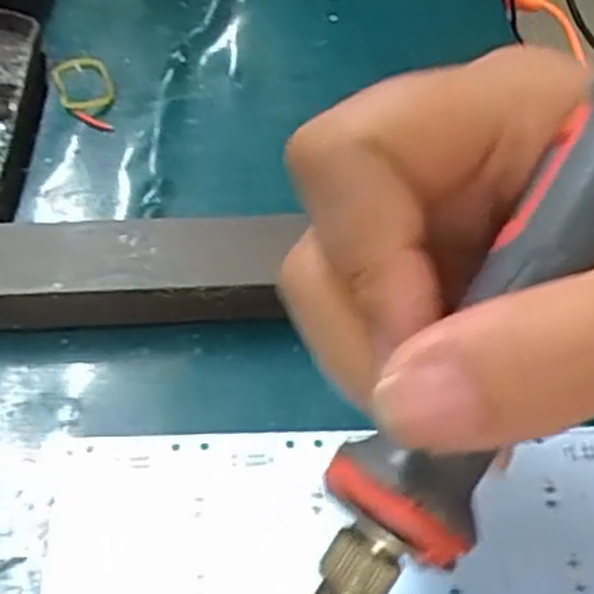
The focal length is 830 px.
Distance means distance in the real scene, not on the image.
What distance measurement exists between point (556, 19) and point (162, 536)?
463 millimetres

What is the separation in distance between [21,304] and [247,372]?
0.07 meters

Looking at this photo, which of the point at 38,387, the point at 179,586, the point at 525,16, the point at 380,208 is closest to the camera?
the point at 380,208

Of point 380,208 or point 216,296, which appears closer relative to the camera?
point 380,208

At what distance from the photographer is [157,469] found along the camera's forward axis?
0.23 meters

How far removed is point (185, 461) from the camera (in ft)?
0.75

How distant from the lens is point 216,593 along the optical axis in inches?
8.08

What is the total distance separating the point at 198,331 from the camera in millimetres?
270

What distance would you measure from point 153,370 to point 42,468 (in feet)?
0.15

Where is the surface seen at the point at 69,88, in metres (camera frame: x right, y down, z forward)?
(-0.098, -0.090, 0.355)

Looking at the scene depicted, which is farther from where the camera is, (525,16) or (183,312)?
(525,16)

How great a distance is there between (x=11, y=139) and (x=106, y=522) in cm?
16.7

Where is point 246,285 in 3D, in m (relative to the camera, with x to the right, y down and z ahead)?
(-0.016, -0.004, 0.263)

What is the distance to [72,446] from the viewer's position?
23.0 centimetres

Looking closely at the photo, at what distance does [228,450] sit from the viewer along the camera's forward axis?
23.2cm

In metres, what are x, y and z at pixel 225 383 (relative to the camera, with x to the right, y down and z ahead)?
(-0.022, 0.027, 0.259)

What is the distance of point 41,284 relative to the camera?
255 millimetres

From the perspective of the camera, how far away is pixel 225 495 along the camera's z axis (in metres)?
0.22

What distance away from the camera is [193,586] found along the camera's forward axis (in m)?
0.21

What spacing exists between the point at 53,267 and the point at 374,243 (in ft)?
0.49

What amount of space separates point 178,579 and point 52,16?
28.4cm

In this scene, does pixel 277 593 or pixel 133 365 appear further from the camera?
pixel 133 365

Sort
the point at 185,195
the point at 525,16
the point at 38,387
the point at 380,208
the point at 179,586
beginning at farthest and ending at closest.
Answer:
the point at 525,16
the point at 185,195
the point at 38,387
the point at 179,586
the point at 380,208
